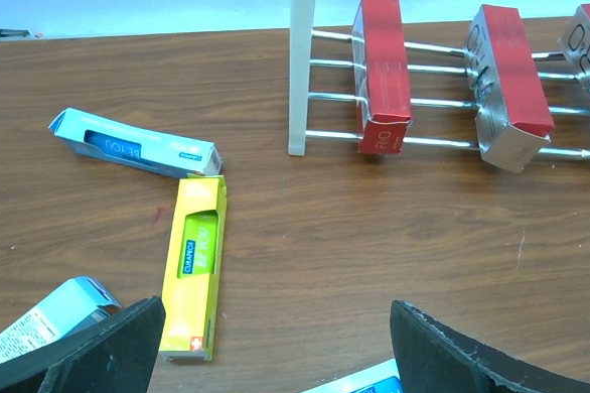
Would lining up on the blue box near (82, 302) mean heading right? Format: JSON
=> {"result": false}
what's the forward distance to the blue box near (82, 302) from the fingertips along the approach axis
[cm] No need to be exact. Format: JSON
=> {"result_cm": 9}
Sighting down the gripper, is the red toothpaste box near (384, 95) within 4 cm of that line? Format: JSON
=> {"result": false}
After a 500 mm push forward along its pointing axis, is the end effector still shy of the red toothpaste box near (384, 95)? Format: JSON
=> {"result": false}
